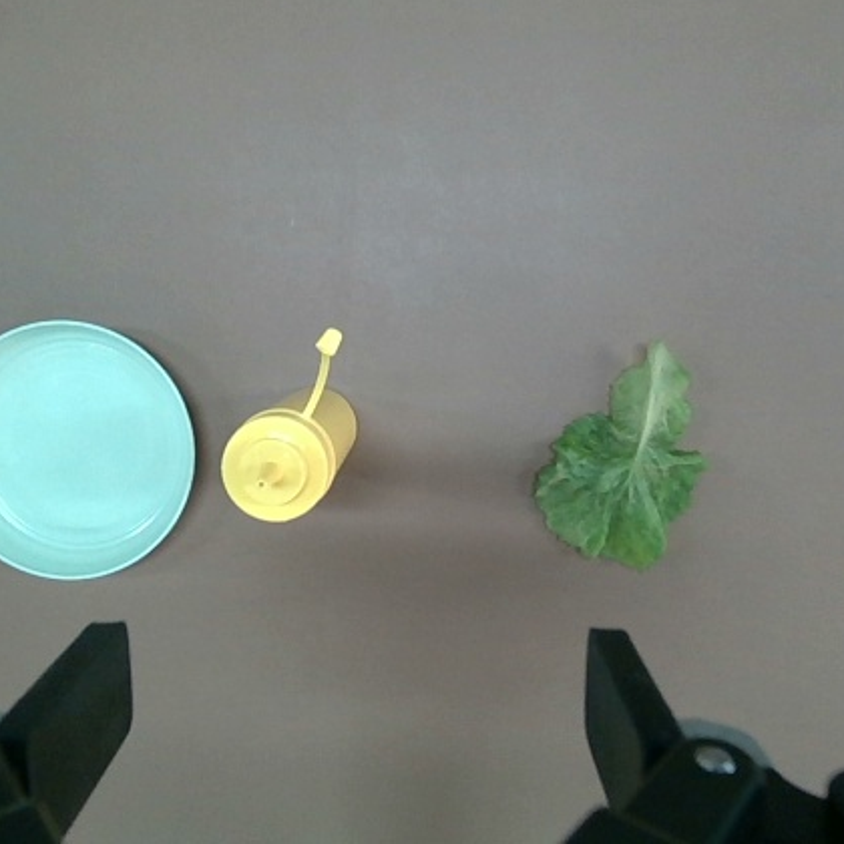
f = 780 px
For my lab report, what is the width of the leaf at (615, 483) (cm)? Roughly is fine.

11 cm

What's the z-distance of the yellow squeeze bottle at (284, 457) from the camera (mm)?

432 mm

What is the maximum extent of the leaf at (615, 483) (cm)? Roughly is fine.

16 cm

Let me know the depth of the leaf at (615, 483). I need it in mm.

587 mm

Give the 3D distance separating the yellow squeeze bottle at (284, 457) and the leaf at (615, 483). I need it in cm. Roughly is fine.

27 cm

